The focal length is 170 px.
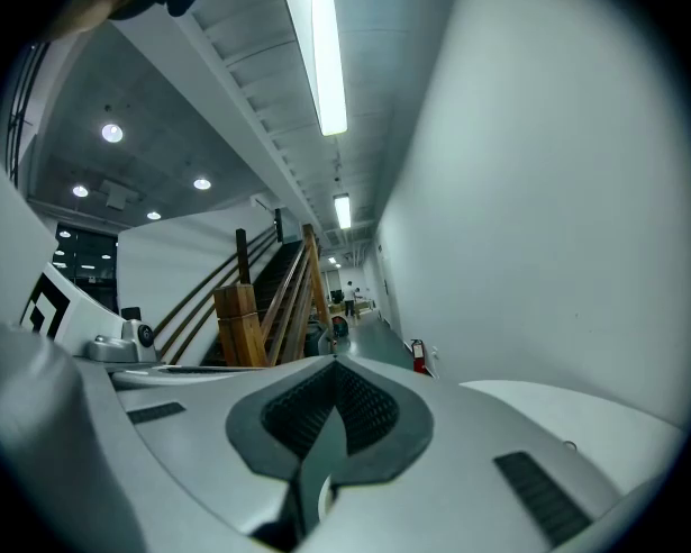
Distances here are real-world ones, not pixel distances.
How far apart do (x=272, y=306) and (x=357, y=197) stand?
90.55 inches

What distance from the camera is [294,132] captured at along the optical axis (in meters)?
1.23

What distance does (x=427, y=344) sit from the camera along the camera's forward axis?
1.65 metres

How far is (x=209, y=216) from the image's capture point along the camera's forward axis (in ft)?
7.28

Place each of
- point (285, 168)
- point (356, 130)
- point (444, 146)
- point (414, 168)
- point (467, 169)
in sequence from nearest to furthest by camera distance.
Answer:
point (467, 169)
point (444, 146)
point (414, 168)
point (356, 130)
point (285, 168)

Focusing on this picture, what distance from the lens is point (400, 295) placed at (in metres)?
2.51

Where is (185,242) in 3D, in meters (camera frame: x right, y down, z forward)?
(-2.145, -0.461, 1.730)

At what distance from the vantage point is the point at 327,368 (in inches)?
3.80

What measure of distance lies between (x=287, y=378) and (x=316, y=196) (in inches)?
107.19

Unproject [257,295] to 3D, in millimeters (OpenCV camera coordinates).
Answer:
(-1570, 336, 2812)

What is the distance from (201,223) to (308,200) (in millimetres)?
1720

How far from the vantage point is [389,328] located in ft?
12.71

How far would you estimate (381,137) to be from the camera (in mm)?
1464

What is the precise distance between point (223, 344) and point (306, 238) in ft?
7.41

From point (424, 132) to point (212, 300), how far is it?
119.94 inches

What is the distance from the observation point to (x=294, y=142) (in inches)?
52.94

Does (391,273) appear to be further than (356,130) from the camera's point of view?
Yes

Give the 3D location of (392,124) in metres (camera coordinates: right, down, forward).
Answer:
(0.450, -1.414, 1.230)

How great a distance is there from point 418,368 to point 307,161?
2653mm

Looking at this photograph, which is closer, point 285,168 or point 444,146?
point 444,146

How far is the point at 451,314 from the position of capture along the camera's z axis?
43.73 inches

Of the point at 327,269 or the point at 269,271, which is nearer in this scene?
the point at 269,271

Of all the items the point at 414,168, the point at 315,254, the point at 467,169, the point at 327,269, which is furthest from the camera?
the point at 327,269
